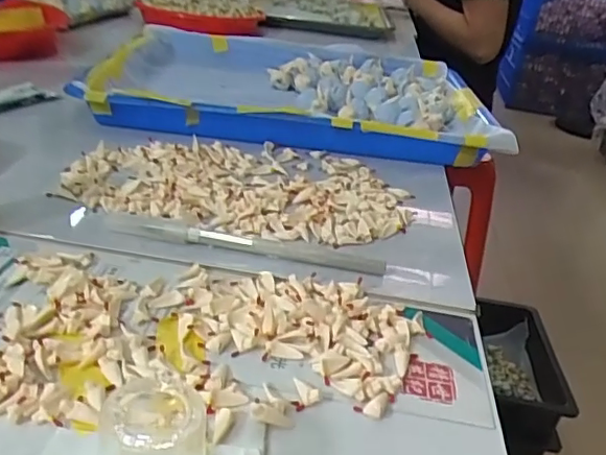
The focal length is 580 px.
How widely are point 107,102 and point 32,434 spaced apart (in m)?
0.282

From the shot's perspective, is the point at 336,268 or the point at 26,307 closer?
the point at 26,307

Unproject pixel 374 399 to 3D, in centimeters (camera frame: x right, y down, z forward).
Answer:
(2.7, 6.4, 21.8)

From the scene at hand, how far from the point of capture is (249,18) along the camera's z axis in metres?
0.824

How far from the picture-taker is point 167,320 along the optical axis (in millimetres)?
247

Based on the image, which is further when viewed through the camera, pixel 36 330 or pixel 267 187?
pixel 267 187

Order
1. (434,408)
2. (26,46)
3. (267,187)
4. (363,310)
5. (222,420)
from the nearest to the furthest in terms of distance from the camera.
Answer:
(222,420), (434,408), (363,310), (267,187), (26,46)

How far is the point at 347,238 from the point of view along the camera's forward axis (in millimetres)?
322

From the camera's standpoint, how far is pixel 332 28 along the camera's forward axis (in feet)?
3.080

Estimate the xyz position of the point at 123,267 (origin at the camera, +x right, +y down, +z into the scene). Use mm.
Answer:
(-86, 19, 282)

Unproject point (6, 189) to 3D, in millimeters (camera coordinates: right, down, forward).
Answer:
(-173, -22, 342)

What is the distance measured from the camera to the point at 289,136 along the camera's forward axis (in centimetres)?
43.2

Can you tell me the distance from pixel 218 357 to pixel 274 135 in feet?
0.765

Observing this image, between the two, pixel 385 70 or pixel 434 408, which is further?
pixel 385 70

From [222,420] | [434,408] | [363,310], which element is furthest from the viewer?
[363,310]

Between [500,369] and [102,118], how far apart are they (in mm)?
1016

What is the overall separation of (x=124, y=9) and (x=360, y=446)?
31.16 inches

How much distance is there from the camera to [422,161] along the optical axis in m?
0.443

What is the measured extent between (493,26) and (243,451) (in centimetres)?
123.3

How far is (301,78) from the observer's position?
1.814ft

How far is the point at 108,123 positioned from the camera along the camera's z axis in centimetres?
43.8

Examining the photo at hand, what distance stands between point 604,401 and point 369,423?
1.861 m

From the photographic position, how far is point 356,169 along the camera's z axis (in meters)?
0.407
